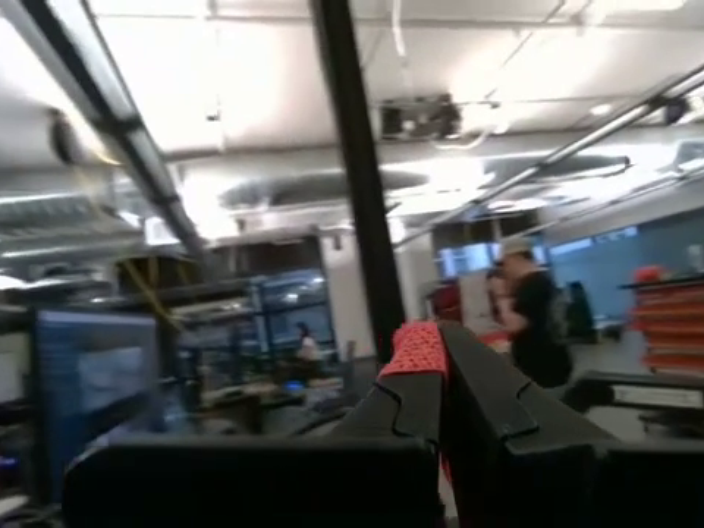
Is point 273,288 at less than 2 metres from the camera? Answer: No
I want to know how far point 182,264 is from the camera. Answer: ~4.67 metres
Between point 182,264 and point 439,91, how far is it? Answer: ~2.87 metres
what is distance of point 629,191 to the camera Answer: ~4.64 metres
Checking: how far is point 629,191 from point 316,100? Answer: ~3.40 metres
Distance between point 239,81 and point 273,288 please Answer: ~2.20 metres
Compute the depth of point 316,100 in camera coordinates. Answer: ~3.31 metres
